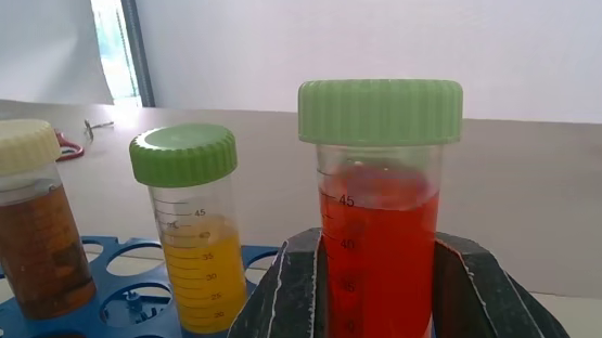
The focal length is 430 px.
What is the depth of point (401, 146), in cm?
7.4
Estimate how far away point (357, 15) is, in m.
0.827
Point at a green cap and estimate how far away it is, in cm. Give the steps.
Pixel: (187, 155)
Edge pixels: (133, 164), (234, 147)
Span in the image = √((234 - 133)² + (164 - 147)²) = 102 px
Actual span ≈ 3.3 cm
Distance from the camera = focal length × actual span / span in the image = 430 × 3.3 / 102 = 13.9 cm
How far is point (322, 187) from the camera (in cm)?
8.5
